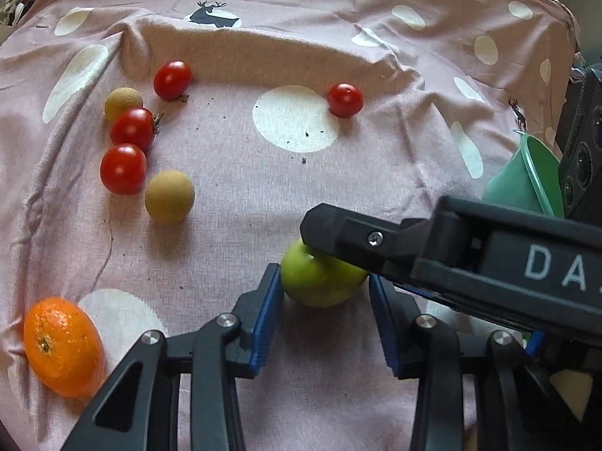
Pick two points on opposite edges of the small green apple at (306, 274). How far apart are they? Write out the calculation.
True size ≈ 3.3 cm
Edge pixels: (281, 262), (351, 296)
Size in pixels = √((351 - 281)² + (296 - 262)²) = 78 px
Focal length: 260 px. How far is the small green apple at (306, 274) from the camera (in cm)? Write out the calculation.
Depth = focal length · true size / size in pixels = 260 · 3.3 / 78 = 11.0 cm
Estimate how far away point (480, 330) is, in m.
0.130
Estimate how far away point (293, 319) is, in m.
0.118
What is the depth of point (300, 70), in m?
0.195
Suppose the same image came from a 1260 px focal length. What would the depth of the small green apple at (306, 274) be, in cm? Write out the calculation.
Depth = focal length · true size / size in pixels = 1260 · 3.3 / 78 = 53.3 cm
